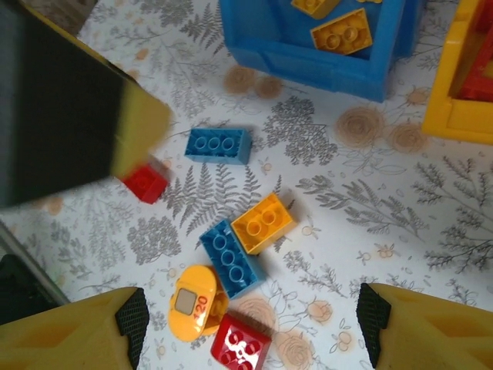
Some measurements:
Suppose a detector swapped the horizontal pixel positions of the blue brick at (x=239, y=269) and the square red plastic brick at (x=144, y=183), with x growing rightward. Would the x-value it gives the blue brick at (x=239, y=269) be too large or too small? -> too small
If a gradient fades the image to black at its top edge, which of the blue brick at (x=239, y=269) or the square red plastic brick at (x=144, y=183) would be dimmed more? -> the square red plastic brick
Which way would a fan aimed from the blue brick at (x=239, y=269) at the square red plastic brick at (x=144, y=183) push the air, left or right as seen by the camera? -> left
